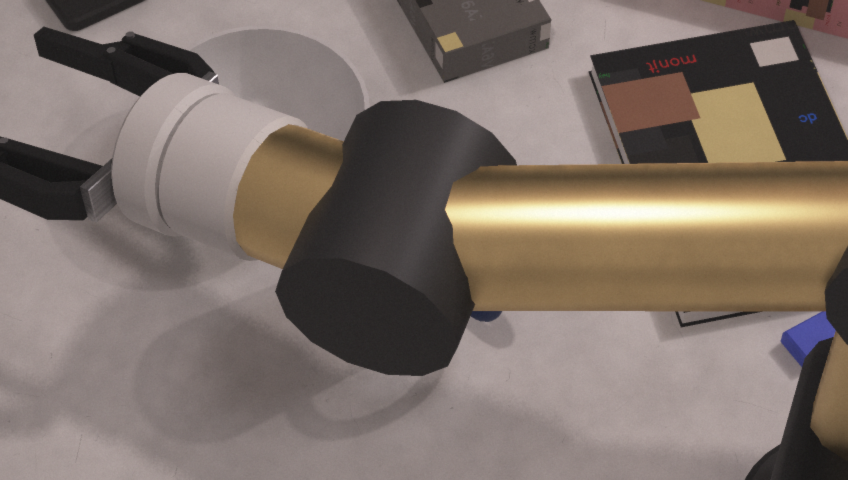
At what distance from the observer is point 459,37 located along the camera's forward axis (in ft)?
4.08

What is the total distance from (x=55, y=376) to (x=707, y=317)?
384 mm

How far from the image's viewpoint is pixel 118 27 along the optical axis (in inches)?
50.75

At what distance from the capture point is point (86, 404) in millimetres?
1122

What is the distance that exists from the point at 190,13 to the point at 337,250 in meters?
0.51

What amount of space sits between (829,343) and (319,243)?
302 mm

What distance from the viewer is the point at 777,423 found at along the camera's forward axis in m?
1.11

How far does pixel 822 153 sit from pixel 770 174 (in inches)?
15.61

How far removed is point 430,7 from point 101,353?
1.029ft

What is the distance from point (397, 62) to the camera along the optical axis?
4.173 ft

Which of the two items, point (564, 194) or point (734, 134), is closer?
point (564, 194)

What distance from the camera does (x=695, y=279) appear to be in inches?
32.41

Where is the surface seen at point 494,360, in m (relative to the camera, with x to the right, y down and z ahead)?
(0.041, 0.071, 1.139)

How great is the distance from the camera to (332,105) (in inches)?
48.18

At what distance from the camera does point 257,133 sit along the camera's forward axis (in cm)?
88.4

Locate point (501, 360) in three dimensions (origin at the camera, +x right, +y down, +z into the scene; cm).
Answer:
(4.5, 7.1, 113.9)

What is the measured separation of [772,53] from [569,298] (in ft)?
1.53

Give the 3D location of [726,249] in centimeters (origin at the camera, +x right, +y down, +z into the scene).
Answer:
(12.7, 0.4, 81.6)

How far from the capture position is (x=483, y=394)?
3.694 ft

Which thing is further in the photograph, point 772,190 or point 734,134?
point 734,134
